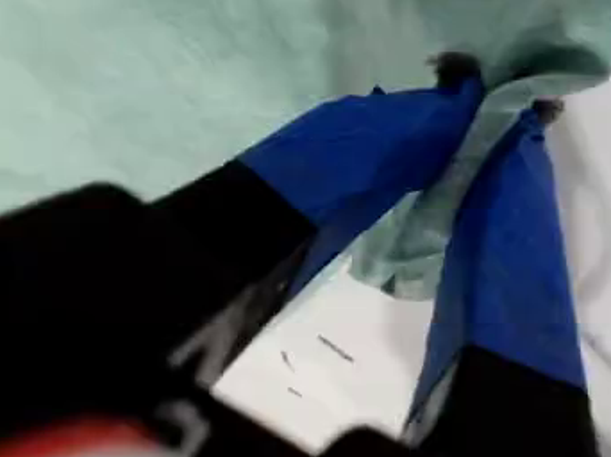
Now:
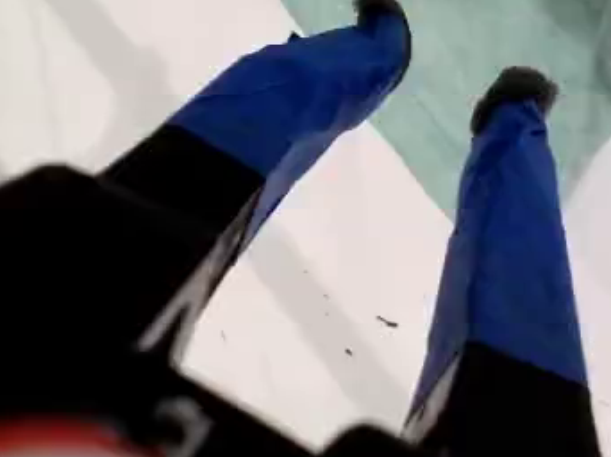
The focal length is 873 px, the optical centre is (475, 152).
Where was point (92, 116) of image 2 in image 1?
out of view
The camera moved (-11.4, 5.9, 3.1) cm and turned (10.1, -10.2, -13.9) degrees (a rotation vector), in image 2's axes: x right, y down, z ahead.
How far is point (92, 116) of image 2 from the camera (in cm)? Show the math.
In image 1: out of view, so can't triangulate
Estimated depth ≈ 45.1 cm
